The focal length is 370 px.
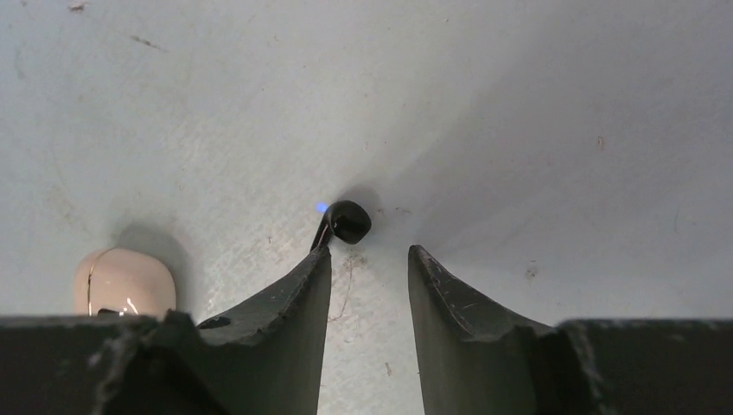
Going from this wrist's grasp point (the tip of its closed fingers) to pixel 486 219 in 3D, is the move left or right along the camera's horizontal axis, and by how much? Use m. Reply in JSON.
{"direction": "right", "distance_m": 0.046}

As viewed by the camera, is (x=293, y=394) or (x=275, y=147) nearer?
(x=293, y=394)

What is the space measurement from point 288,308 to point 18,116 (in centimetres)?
17.8

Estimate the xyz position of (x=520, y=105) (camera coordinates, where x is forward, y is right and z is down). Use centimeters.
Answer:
(13.0, 5.3, -3.6)

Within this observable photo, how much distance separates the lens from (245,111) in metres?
0.149

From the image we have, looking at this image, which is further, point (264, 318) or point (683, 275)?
point (683, 275)

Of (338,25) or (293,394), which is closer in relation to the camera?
(293,394)

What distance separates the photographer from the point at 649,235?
0.440ft

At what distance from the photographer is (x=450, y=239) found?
0.148 metres

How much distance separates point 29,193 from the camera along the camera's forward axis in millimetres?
181

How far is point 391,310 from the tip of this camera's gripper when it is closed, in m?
0.032

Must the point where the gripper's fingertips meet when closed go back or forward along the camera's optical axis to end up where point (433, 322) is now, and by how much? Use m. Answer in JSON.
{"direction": "back", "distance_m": 0.058}

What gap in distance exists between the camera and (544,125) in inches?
5.13

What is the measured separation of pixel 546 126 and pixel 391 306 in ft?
0.308

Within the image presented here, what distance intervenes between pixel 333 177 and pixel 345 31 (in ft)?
0.178

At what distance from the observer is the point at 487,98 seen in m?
0.131

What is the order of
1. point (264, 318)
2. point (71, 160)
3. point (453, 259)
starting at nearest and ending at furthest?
point (264, 318) < point (453, 259) < point (71, 160)

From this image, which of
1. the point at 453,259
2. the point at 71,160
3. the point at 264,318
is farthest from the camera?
the point at 71,160

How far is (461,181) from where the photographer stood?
14.1 centimetres

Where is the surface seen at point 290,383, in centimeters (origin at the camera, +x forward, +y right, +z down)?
(8.0, -1.7, 3.8)

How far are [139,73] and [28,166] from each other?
0.081 metres

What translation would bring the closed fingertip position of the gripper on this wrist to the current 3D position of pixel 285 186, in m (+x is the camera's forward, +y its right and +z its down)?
(0.005, -0.034, -0.027)

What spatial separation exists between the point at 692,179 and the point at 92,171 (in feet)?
0.798

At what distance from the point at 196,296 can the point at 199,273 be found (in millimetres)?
13

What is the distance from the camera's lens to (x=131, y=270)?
0.160 m

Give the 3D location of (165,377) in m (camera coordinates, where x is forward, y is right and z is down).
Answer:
(0.039, -0.022, 0.018)

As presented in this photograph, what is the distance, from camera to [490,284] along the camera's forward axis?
0.150m
